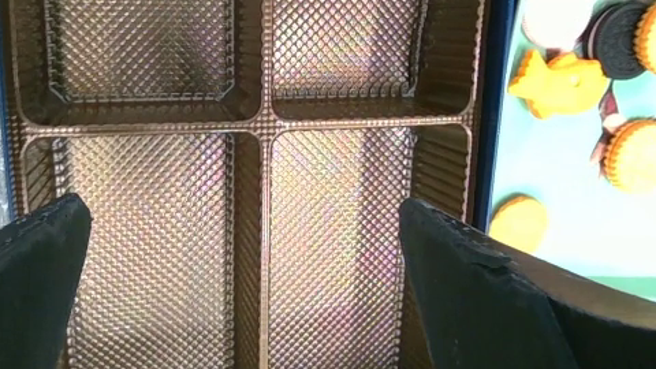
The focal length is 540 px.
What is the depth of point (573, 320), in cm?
7.1
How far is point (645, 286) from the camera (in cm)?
37.0
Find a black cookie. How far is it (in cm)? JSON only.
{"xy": [608, 43], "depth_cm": 30.9}
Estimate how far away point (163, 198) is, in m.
0.273
